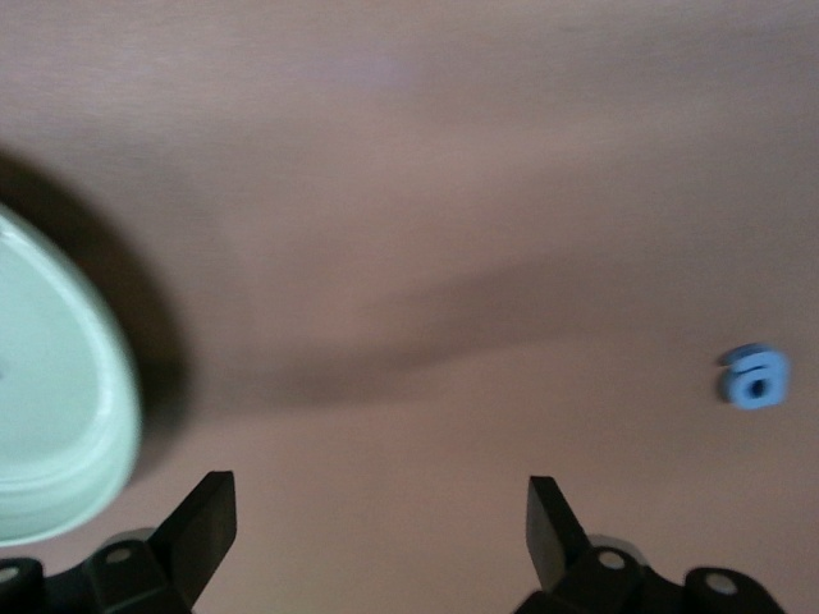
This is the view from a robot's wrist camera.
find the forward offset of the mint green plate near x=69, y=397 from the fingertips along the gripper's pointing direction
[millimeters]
Looks like 71mm.
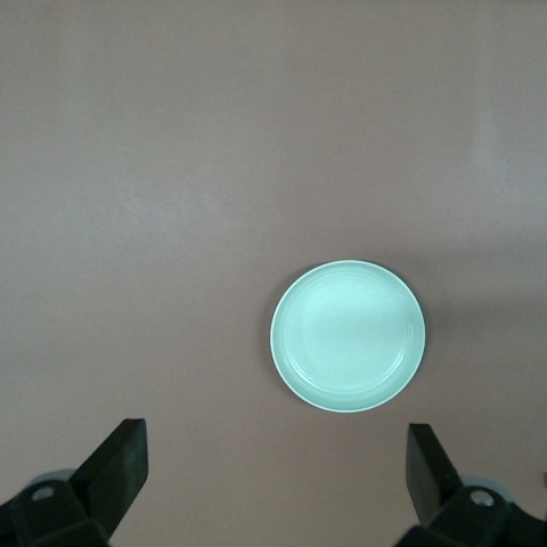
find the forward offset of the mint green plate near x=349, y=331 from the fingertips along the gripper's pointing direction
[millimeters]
Looks like 420mm.
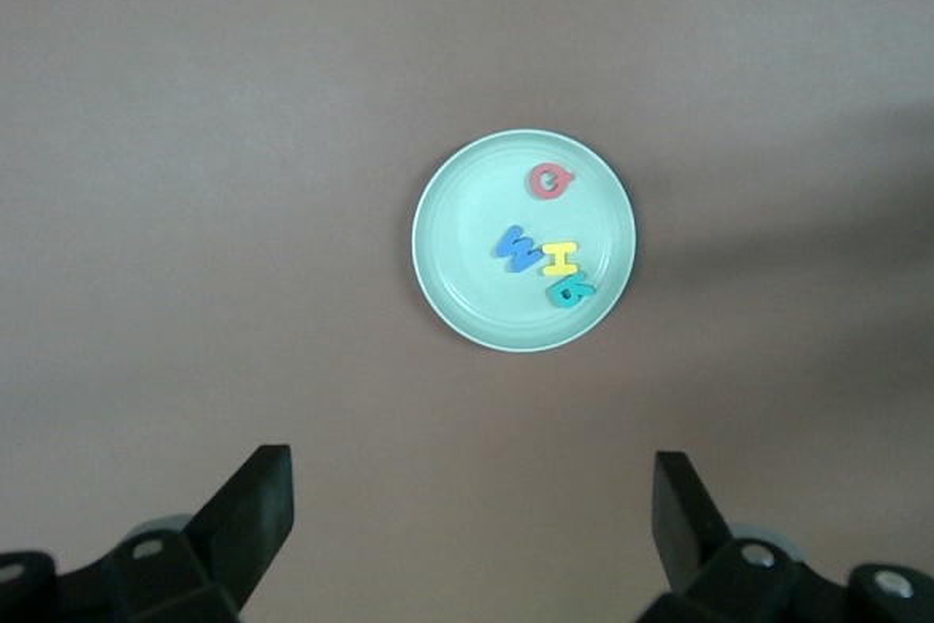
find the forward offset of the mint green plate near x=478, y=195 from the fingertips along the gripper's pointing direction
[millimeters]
Looks like 400mm.
